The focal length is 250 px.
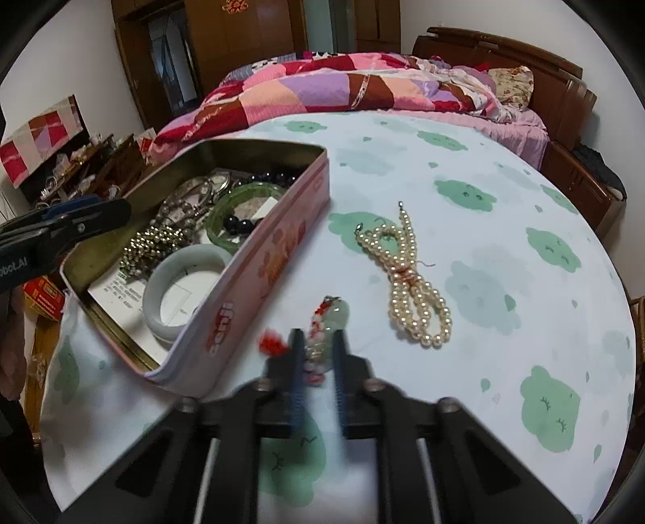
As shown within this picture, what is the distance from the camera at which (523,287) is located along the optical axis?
135 mm

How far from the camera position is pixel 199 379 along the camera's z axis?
0.104 meters

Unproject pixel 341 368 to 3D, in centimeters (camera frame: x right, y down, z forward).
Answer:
(1.0, 3.5, 8.8)

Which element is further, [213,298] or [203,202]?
[203,202]

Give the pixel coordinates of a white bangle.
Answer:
(185, 282)

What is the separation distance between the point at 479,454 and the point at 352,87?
3.281ft

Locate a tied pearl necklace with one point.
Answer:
(407, 274)

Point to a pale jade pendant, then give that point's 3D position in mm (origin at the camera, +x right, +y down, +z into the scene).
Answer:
(338,314), at (14, 23, 141)

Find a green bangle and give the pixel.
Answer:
[242, 193]

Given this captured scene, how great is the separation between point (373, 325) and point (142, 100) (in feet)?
12.324

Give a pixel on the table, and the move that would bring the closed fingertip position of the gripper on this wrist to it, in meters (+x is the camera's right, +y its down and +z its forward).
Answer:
(504, 201), offset (0.191, -0.111, 0.059)

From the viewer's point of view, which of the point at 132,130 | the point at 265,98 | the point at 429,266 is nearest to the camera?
the point at 429,266

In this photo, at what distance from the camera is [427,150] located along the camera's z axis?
249mm

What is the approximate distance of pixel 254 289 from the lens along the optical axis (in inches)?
5.33

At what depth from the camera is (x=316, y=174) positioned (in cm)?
16.8

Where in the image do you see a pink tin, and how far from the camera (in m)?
(262, 262), 0.135 m

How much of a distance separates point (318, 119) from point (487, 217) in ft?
0.900

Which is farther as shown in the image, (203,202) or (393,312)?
(203,202)

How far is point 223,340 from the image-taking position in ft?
0.386

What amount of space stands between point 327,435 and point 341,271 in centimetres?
10.1

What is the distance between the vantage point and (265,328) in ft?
0.460

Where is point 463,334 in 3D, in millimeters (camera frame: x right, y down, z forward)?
(88, 35, 125)

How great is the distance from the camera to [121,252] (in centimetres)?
17.5
